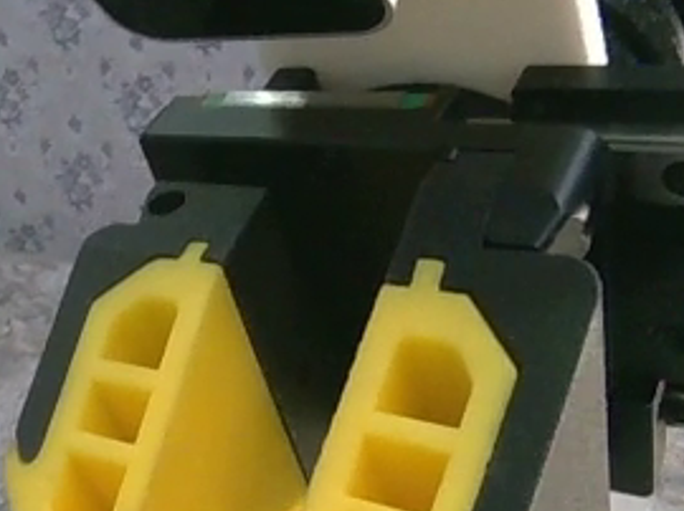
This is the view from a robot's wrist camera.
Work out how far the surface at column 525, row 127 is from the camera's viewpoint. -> I'd say 135 millimeters.
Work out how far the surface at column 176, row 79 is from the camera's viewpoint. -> I'd say 753 millimeters.
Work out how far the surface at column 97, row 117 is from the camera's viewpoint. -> I'd say 780 millimeters.
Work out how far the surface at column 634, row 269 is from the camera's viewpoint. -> I'd say 147 millimeters.
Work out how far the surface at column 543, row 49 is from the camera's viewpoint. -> I'd say 149 millimeters.
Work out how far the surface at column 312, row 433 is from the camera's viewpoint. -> I'd say 166 millimeters.
